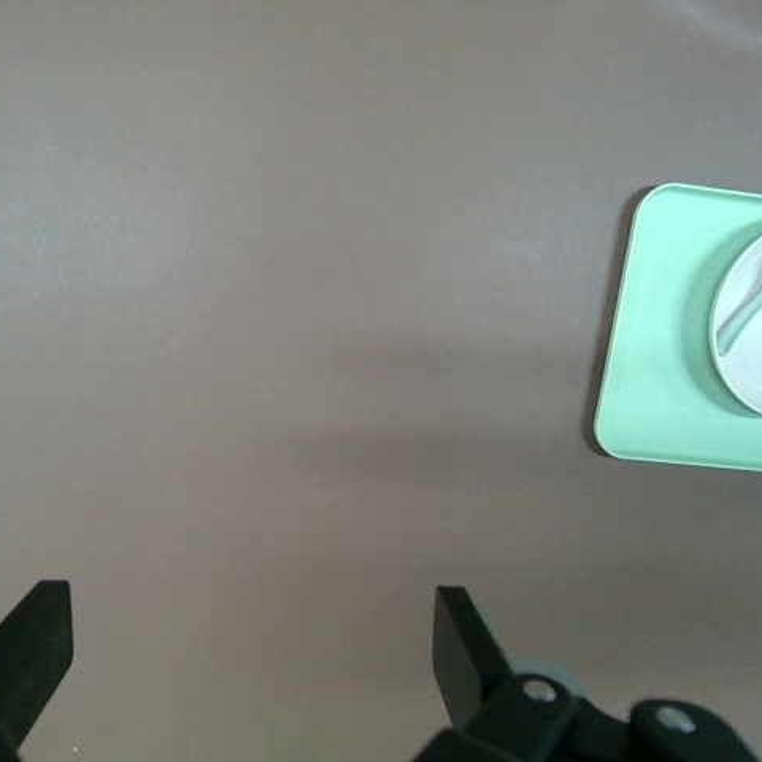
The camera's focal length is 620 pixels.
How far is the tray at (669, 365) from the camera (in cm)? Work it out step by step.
True span: about 27.0 cm
Opposite edges: (693, 464), (718, 189)
Span in pixels = sqrt((718 - 693)^2 + (464 - 189)^2) = 276 px
Depth = focal length * true span / span in pixels = 620 * 27.0 / 276 = 60.7 cm
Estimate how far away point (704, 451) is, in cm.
62.0
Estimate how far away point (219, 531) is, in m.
0.596
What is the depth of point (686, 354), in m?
0.602
